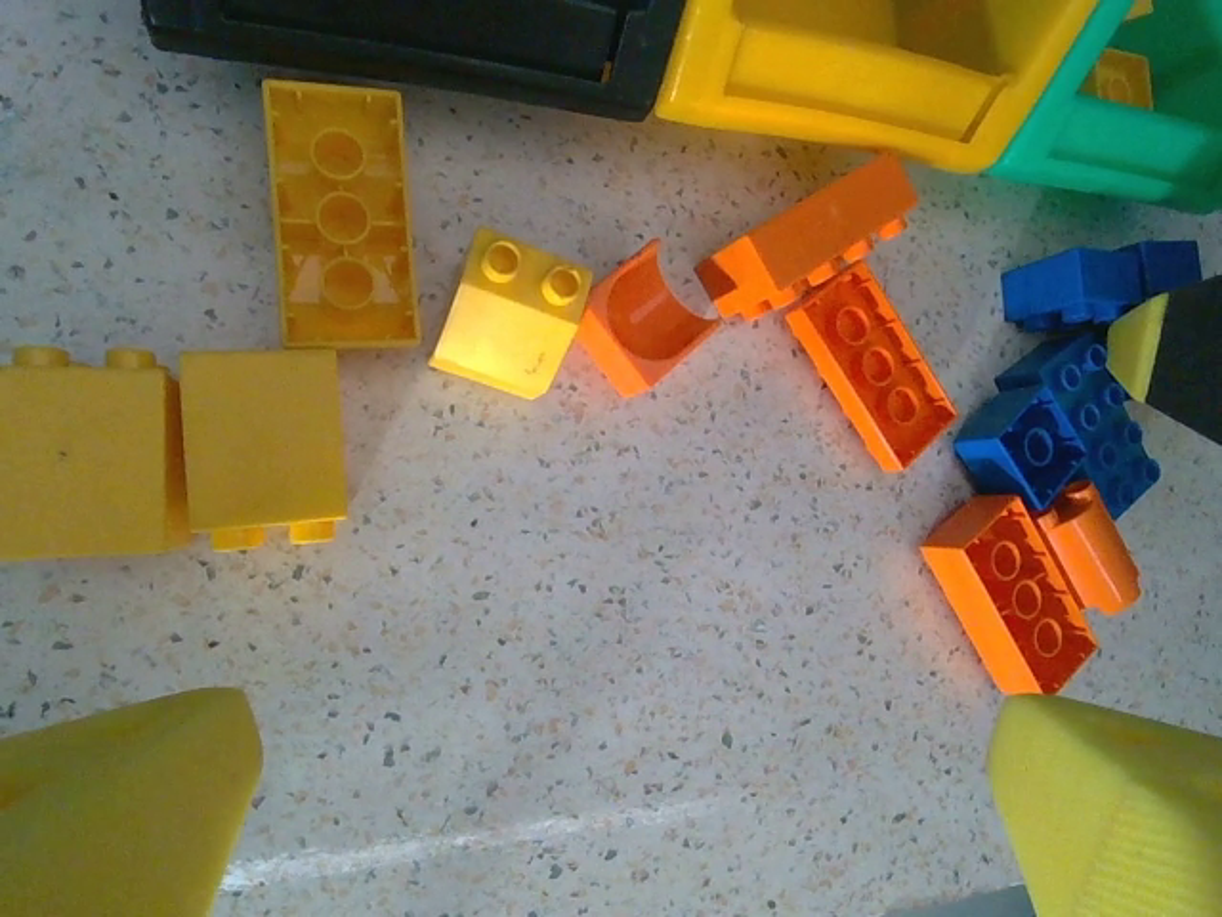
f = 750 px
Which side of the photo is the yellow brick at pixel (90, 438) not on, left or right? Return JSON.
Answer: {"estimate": "right"}
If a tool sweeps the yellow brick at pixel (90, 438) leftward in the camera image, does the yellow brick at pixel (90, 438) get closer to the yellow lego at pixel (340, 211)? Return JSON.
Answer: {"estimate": "no"}
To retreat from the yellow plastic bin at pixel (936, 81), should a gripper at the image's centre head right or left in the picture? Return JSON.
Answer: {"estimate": "left"}
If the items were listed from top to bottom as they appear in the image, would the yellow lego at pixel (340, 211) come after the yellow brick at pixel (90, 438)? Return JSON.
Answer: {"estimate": "no"}
